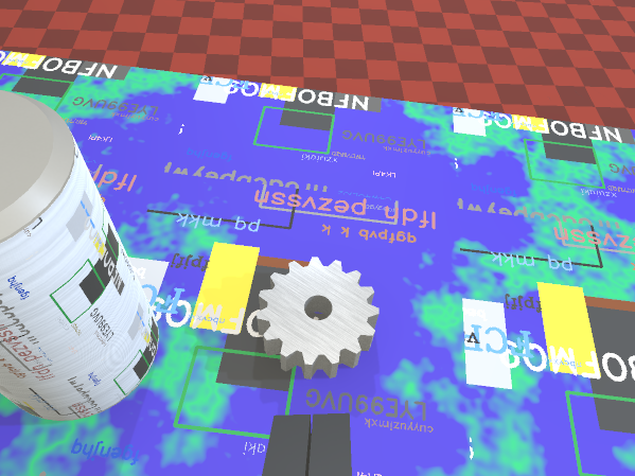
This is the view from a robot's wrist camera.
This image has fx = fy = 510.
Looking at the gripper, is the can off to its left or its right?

left

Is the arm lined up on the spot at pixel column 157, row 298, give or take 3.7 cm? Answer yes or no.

no

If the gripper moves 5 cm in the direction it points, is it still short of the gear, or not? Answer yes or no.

yes

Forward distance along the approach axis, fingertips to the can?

1.6 cm

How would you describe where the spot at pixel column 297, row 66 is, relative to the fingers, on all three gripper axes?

left 2.2 cm, up 11.6 cm, forward 26.8 cm

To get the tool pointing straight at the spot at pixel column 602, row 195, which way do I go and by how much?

right 17.1 cm, up 3.5 cm

